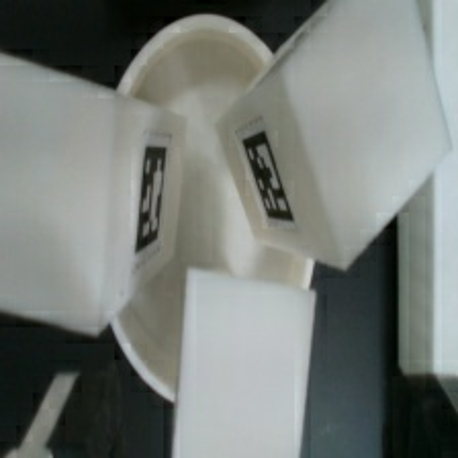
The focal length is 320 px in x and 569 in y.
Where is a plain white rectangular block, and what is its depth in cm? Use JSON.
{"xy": [244, 369], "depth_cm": 8.6}
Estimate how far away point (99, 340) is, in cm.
17.4
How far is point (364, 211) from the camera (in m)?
0.085
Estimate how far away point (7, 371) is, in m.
0.169
